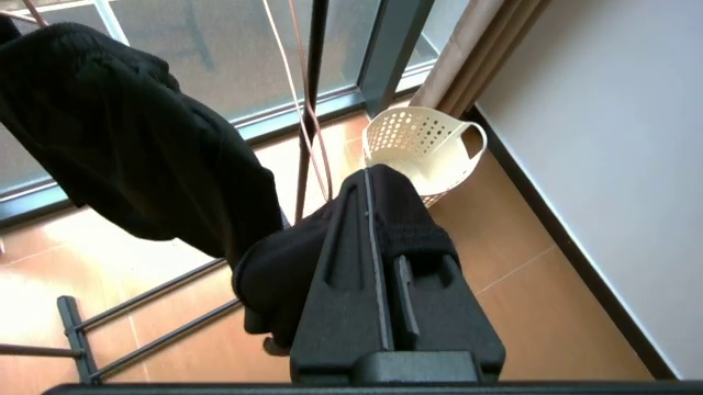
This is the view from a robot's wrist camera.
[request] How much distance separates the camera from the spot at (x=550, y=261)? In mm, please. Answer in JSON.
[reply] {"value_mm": 1489}
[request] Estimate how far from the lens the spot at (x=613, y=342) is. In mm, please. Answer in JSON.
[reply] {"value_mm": 1394}
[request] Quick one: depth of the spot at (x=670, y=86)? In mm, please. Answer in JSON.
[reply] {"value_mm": 986}
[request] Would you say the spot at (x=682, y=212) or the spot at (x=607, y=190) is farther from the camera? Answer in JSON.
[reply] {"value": "spot at (x=607, y=190)"}
